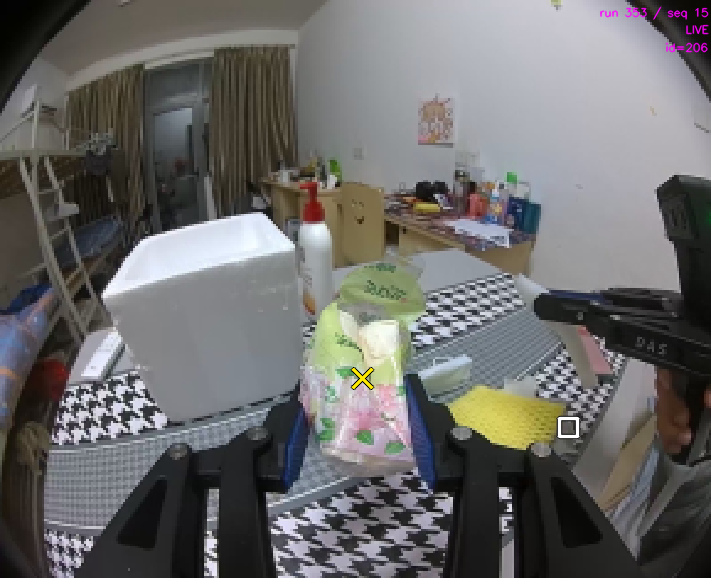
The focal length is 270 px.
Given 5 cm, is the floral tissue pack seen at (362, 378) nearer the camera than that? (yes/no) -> No.
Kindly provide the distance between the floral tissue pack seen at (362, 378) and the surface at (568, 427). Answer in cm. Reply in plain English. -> Roughly 27.0 cm in a straight line.
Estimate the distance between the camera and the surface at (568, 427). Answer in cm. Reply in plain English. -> Close to 21.2 cm.
